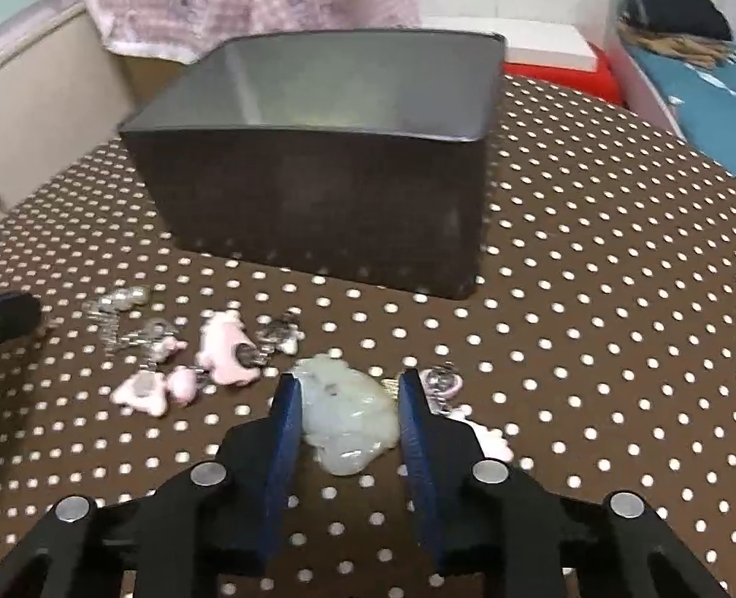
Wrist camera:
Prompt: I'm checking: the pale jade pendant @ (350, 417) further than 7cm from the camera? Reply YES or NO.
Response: YES

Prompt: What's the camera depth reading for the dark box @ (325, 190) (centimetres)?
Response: About 14.4cm.

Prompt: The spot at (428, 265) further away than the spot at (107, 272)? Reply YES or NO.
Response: NO

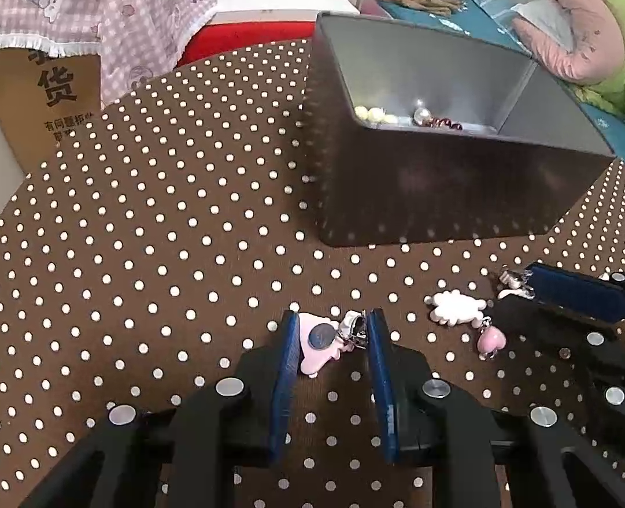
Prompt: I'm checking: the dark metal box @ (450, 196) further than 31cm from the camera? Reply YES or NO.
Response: NO

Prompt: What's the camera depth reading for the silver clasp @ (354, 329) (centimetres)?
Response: About 13.4cm.

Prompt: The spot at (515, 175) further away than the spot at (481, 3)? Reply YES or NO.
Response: NO

